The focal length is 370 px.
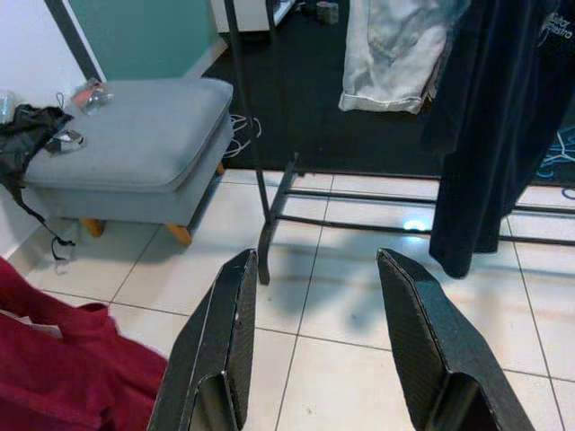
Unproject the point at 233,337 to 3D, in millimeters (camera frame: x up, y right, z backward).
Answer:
(-26, -11, -74)

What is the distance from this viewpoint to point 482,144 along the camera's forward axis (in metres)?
0.560

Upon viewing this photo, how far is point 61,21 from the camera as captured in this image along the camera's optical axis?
3.873 feet

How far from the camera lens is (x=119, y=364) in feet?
1.030

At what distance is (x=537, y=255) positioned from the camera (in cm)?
96.4

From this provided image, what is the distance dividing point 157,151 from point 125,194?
0.465 ft

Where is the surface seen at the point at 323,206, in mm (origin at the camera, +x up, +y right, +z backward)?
(11, 118, -1195)

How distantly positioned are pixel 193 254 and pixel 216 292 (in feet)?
3.535

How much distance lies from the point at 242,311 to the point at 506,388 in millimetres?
54

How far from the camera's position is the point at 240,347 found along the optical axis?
7.6 cm

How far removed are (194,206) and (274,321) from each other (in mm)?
395

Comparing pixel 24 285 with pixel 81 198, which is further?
pixel 81 198

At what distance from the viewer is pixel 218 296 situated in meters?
0.084

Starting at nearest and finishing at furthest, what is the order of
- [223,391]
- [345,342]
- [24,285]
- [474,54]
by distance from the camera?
[223,391]
[24,285]
[474,54]
[345,342]

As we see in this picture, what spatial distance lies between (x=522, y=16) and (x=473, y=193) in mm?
261

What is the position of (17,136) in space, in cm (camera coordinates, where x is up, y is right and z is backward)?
(19.3, -70.6, -94.7)

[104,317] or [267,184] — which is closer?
[104,317]

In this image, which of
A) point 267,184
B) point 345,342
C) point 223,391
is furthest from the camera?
point 267,184

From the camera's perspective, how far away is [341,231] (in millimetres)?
1114

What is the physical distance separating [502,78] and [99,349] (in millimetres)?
576

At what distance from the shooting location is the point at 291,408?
2.569ft

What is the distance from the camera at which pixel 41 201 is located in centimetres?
100.7

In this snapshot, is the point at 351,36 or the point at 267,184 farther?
the point at 267,184
